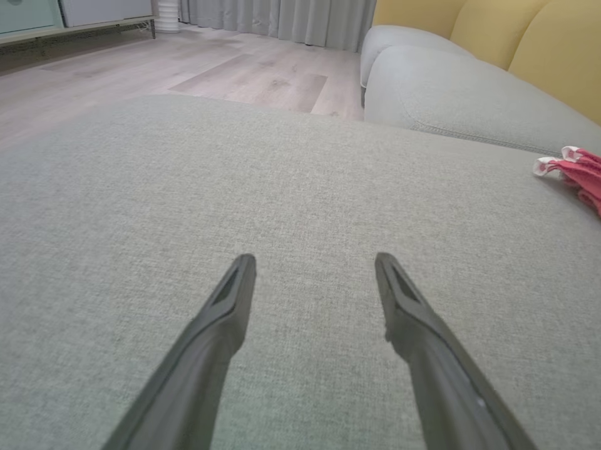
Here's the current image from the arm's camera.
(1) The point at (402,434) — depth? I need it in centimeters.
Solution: 12.3 cm.
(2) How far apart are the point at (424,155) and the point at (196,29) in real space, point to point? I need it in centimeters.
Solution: 378.5 cm.
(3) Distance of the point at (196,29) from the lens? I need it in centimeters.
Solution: 330.4 cm.
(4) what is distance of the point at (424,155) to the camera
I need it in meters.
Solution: 0.322 m.
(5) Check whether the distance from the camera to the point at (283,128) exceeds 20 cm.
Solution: Yes.
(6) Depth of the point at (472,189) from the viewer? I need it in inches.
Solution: 10.6 in.
